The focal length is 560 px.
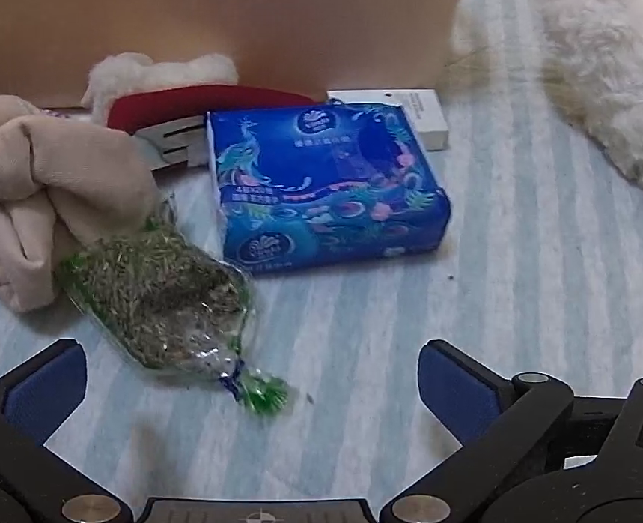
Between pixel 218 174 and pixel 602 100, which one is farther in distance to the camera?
pixel 602 100

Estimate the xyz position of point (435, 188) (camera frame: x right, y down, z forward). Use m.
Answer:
(0.046, -0.029, 0.221)

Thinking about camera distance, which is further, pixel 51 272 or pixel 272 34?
pixel 272 34

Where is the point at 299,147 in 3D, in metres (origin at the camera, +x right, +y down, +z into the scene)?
(-0.009, -0.047, 0.231)

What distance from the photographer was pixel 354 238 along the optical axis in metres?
0.22

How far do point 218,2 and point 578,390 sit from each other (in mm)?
228

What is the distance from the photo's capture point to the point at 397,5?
0.801 ft

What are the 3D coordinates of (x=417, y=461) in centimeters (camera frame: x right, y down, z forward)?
(3.5, 7.1, 18.9)

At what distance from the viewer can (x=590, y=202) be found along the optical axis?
0.27 meters

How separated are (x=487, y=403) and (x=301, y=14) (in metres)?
0.20

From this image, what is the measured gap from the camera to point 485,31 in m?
0.36

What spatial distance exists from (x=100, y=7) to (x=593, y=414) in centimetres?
25.0

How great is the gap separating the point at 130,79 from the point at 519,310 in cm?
19.5

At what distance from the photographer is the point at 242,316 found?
20.7 centimetres

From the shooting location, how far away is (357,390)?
20.2 cm

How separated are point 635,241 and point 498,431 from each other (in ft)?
0.73

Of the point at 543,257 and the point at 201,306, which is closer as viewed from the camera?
the point at 201,306

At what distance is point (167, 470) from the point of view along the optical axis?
179 mm

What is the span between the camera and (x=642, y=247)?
0.25 meters

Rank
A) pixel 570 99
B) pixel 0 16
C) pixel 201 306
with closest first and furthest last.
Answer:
1. pixel 201 306
2. pixel 0 16
3. pixel 570 99

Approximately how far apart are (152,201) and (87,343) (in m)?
0.06

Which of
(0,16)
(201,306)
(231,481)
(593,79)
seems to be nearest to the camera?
(231,481)

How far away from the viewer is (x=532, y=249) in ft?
0.81
